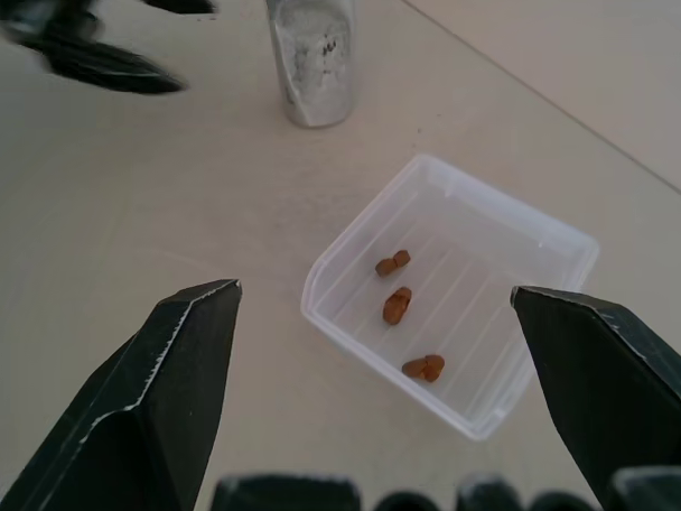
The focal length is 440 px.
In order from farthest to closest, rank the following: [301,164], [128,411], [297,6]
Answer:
[301,164] → [297,6] → [128,411]

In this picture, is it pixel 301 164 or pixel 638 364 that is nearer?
pixel 638 364

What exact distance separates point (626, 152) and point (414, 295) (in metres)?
0.198

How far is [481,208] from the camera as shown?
28.9 centimetres

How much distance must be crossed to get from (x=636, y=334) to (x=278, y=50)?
277mm

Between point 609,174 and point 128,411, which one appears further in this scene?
point 609,174

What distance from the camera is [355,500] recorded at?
0.167ft

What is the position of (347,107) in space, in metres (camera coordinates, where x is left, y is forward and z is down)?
(-0.005, 0.335, -0.113)

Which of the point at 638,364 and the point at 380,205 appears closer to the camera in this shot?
the point at 638,364

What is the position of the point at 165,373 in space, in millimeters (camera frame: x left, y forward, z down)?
(25, 64, 17)

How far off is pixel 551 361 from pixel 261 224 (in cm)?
23.4

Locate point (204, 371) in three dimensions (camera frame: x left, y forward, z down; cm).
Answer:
(2.4, 7.9, 2.1)

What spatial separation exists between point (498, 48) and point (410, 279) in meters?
0.240

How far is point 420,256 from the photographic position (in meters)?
0.285

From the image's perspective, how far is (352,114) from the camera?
34.4 centimetres

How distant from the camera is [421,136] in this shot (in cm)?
33.2

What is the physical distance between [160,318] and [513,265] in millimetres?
245

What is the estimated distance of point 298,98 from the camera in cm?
31.5

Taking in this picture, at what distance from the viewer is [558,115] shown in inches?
13.44

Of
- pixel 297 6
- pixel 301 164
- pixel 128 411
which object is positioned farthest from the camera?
pixel 301 164

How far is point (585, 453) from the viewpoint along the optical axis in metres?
0.077

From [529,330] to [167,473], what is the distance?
0.249 feet

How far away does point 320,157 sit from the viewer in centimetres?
32.5
